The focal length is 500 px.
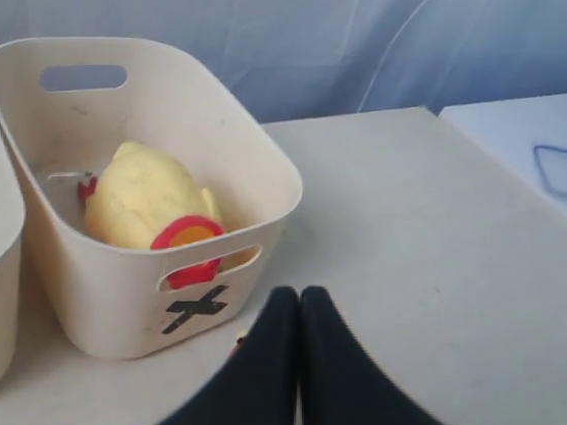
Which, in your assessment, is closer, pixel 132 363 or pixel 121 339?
pixel 121 339

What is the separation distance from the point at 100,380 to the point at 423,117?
68.4cm

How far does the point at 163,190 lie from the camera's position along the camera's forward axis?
0.348 meters

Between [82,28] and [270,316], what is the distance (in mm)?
600

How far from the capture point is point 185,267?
1.028 ft

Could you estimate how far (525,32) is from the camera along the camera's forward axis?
1.063 meters

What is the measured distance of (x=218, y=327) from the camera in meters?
0.434

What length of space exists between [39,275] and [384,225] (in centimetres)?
37.5

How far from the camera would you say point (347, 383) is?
77mm

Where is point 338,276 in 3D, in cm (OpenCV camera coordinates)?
(5.7, 6.6, 52.2)

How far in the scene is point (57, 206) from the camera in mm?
470

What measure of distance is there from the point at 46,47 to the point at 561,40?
1166 mm

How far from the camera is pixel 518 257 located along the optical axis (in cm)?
64.5

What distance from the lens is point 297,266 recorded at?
1.688 feet

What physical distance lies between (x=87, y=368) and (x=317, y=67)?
0.615 m

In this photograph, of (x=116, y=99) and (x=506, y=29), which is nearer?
(x=116, y=99)

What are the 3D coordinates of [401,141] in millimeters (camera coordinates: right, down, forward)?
(185, -112, 780)

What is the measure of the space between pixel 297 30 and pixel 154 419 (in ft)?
1.930

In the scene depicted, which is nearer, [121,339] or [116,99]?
[121,339]

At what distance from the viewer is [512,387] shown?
48.5 cm

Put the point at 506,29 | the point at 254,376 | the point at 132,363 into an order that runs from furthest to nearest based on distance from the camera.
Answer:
the point at 506,29
the point at 132,363
the point at 254,376

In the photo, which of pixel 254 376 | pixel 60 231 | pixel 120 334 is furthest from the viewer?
pixel 120 334

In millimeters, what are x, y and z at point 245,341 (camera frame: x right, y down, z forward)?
(-7, 23, 91)
